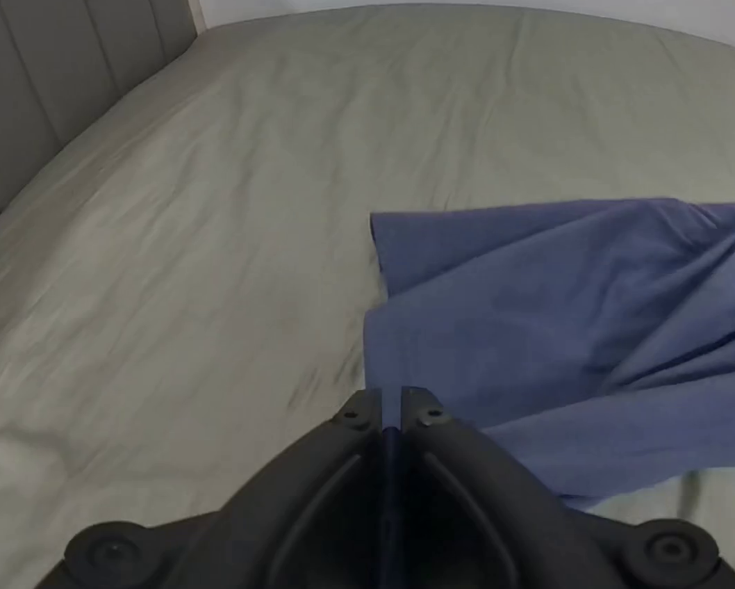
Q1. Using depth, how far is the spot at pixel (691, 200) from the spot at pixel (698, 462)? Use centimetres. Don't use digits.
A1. twenty-three centimetres

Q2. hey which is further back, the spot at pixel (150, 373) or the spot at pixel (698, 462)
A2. the spot at pixel (150, 373)

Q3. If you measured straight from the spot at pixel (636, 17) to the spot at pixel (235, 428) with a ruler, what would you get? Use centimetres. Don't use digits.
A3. ninety-eight centimetres

